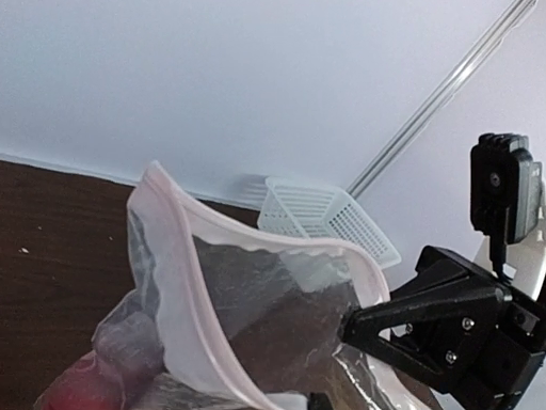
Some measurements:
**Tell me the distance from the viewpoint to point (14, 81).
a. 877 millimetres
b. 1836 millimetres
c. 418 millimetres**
c.

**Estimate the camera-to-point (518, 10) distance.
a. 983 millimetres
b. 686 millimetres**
b.

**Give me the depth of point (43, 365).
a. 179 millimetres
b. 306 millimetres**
b.

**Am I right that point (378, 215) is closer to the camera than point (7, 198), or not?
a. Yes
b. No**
b.

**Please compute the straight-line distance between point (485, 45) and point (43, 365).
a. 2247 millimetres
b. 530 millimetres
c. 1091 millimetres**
c.

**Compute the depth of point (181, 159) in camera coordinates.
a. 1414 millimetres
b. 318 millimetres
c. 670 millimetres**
c.

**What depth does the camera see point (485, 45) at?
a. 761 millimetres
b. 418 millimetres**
a.

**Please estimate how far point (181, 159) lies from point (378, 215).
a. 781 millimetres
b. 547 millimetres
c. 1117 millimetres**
b.

